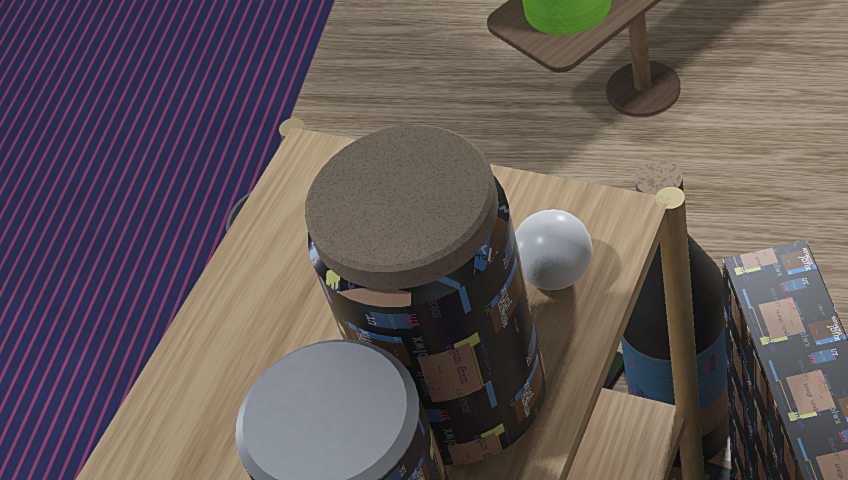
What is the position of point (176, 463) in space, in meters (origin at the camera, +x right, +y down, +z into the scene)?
(-0.120, 0.108, 0.674)

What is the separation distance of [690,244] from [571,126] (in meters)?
0.430

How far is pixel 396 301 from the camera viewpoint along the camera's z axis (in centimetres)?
54.5

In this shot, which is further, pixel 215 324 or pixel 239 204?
pixel 239 204

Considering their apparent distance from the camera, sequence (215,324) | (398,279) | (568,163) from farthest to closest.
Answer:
(568,163) > (215,324) > (398,279)

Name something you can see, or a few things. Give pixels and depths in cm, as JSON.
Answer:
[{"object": "ball", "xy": [553, 249], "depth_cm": 66.8}]

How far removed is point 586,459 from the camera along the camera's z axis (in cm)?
86.6

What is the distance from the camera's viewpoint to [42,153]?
246.4cm

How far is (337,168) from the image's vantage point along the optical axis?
0.571m

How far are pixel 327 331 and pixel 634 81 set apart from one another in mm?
712

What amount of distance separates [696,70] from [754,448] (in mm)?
525

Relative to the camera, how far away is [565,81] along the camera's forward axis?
1.387 m

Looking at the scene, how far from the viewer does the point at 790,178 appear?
4.116 ft

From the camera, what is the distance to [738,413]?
38.41 inches

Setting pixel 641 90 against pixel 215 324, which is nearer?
pixel 215 324

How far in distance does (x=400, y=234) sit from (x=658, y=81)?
85.7cm

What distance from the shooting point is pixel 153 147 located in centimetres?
241.9

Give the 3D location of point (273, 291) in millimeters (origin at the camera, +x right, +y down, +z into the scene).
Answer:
(-79, 27, 732)
